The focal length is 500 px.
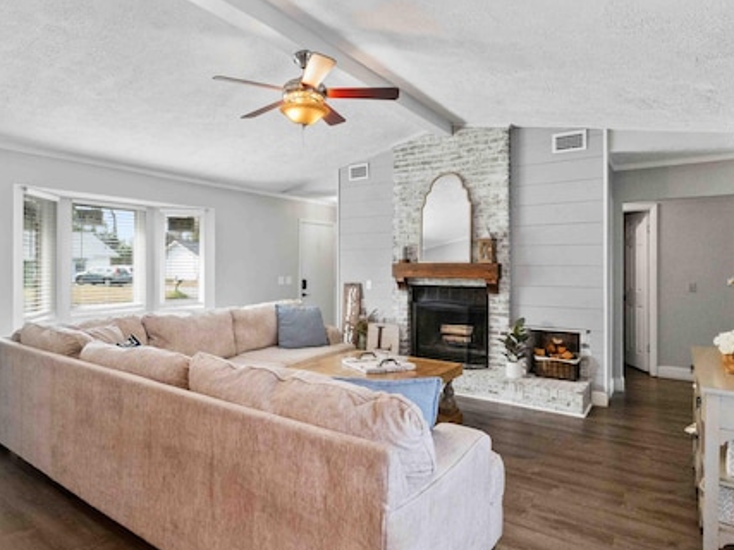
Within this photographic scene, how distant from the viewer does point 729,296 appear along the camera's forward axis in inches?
240

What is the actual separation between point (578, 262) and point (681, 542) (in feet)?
9.67

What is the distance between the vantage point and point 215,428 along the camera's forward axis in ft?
6.10

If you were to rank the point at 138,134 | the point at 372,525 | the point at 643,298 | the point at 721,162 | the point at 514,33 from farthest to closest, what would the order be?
the point at 643,298, the point at 721,162, the point at 138,134, the point at 514,33, the point at 372,525

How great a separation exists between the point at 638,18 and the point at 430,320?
391 cm

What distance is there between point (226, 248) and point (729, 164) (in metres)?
5.57

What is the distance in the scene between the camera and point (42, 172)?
4294 millimetres

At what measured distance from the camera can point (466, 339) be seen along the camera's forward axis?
18.7 ft

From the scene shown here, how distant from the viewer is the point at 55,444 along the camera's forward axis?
261 centimetres

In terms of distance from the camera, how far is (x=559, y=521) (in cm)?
274

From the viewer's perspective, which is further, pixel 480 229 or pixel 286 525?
pixel 480 229

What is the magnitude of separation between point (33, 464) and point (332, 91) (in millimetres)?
2912

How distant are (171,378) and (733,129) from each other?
471 centimetres

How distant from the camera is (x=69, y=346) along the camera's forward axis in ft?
9.02

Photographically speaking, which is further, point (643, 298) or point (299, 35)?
point (643, 298)

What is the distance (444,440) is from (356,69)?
260 cm

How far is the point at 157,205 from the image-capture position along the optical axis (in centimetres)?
560

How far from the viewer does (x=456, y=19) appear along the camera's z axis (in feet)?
9.06

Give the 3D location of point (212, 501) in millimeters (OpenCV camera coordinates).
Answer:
(-607, 880, 1874)

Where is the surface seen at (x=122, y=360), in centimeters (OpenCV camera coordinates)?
(-126, 44, 241)

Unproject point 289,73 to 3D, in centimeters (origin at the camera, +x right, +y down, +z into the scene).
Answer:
(-61, -156, 376)

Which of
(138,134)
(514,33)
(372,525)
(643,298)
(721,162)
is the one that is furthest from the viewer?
(643,298)

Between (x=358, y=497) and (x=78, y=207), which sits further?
(x=78, y=207)
